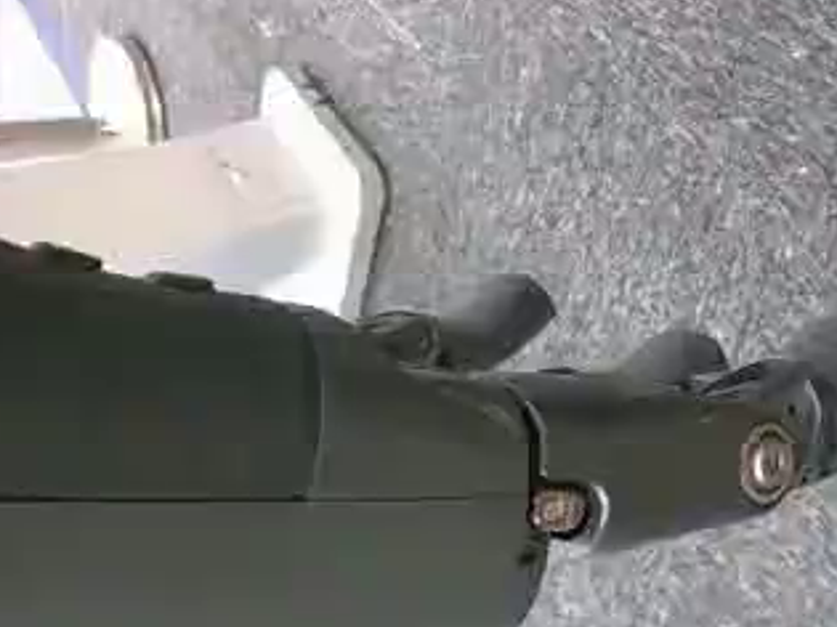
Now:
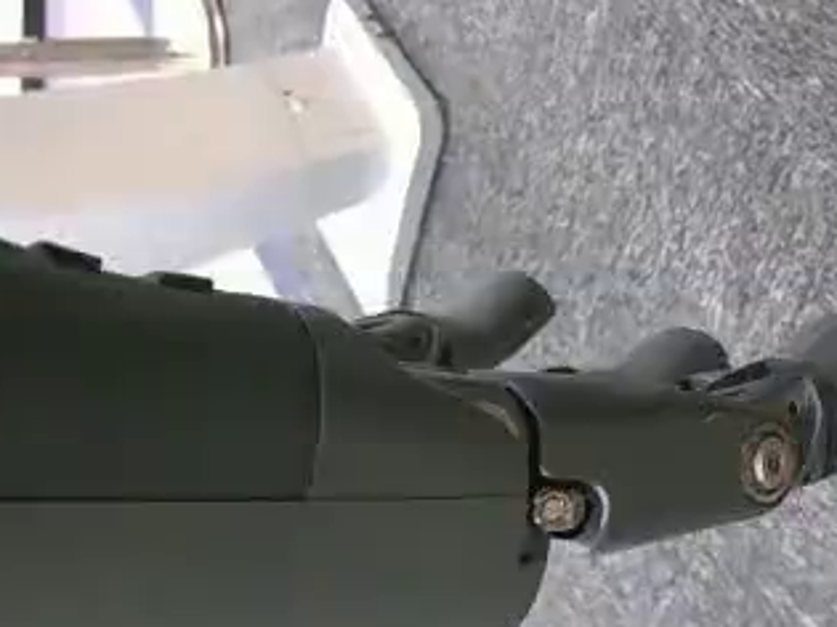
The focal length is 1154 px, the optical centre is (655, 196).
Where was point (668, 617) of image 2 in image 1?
out of view
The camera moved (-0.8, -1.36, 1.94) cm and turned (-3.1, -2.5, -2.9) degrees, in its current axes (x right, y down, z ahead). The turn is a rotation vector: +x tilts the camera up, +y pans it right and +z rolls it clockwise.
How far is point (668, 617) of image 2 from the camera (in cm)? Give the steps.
In image 1: out of view, so can't triangulate
Depth by eye: about 98.7 cm
